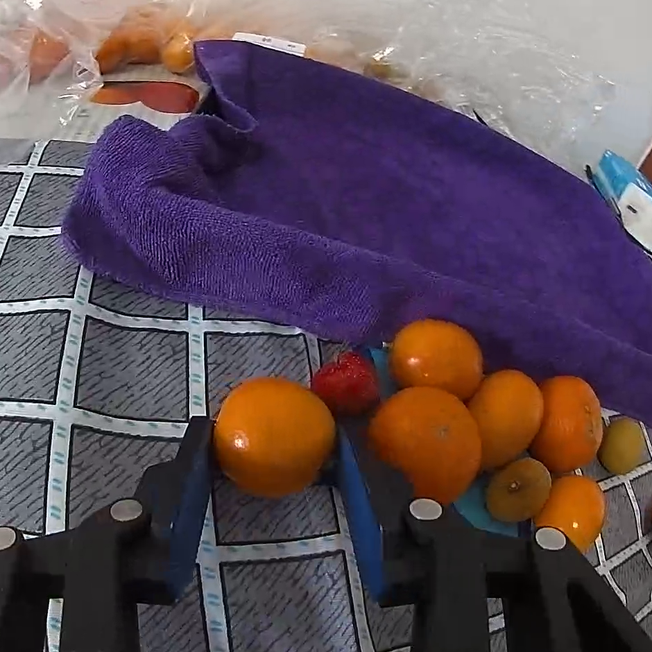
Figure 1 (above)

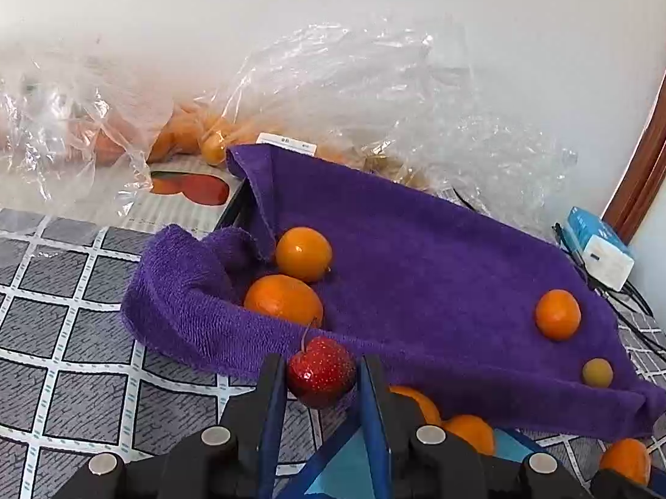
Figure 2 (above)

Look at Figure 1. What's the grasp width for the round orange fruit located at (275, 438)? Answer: Somewhere near 3.2 cm.
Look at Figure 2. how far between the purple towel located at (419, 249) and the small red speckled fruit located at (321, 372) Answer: Roughly 22.6 cm.
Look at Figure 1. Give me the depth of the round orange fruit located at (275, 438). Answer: 10.7 cm or so.
